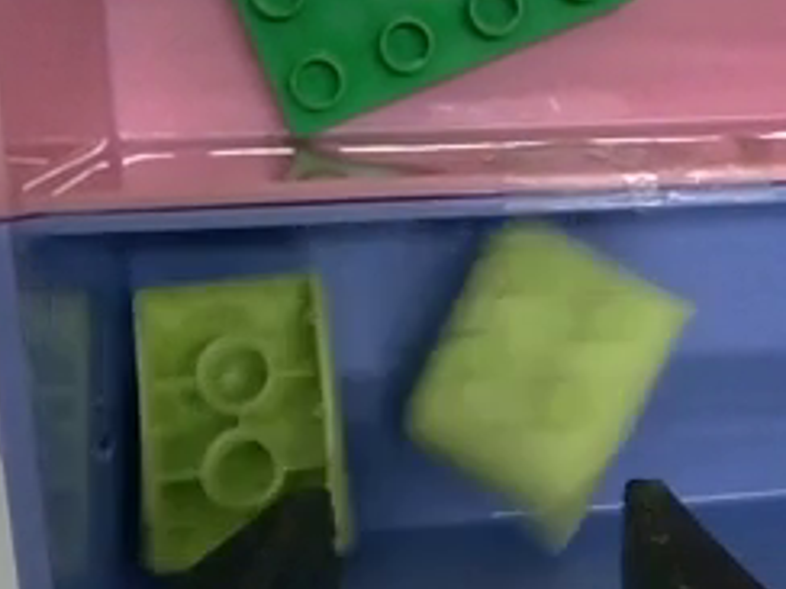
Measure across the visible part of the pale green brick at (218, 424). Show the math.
Physical size ≈ 3.2 cm
Opposite edges: (140, 432), (336, 413)
Size in the image = √((336 − 140)² + (432 − 413)²) = 197 px
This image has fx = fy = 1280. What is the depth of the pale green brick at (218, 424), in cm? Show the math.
Distance = focal length × physical size ÷ size in the image = 1280 × 3.2 ÷ 197 = 20.8 cm
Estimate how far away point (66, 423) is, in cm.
17.1
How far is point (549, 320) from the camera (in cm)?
20.5
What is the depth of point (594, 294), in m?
0.207
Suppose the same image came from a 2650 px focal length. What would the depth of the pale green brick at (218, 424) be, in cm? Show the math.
Distance = focal length × physical size ÷ size in the image = 2650 × 3.2 ÷ 197 = 43.0 cm
